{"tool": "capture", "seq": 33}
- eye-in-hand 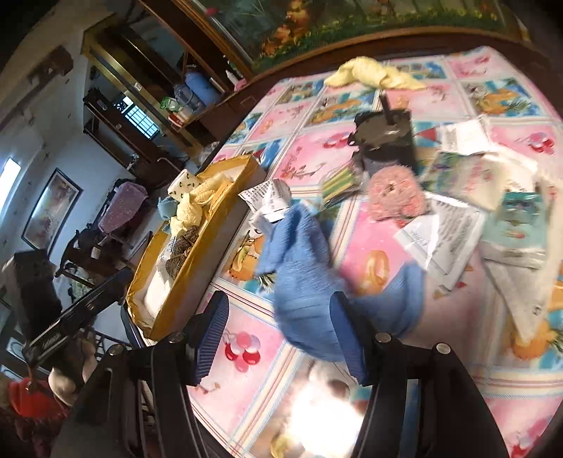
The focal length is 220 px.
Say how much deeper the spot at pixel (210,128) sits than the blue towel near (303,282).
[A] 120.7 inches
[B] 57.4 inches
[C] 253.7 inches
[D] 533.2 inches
B
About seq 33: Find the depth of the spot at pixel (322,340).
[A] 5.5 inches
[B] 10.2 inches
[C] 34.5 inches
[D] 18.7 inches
A
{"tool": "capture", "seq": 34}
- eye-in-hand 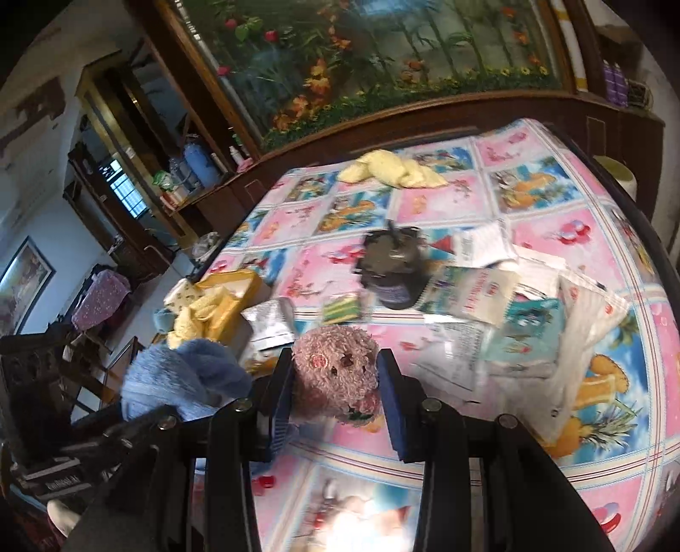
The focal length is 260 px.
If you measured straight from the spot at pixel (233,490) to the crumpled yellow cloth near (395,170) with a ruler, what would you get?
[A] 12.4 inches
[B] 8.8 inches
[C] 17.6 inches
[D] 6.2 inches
C
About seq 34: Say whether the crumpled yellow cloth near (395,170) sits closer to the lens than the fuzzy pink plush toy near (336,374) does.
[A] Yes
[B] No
B
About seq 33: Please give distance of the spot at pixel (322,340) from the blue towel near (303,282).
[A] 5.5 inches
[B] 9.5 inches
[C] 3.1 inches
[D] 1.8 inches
D
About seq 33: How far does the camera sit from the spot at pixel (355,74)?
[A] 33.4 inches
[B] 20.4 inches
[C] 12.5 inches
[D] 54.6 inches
C
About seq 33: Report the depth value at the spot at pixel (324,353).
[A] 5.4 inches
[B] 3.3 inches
A
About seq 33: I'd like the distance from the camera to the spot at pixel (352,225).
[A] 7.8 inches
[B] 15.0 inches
A
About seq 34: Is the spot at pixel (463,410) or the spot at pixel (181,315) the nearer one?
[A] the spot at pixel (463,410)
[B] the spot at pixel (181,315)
A
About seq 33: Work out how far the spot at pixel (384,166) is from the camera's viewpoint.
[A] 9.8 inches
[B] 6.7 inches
B
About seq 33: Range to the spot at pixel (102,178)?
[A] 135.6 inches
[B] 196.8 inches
A
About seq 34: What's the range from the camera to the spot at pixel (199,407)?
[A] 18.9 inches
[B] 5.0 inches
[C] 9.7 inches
B
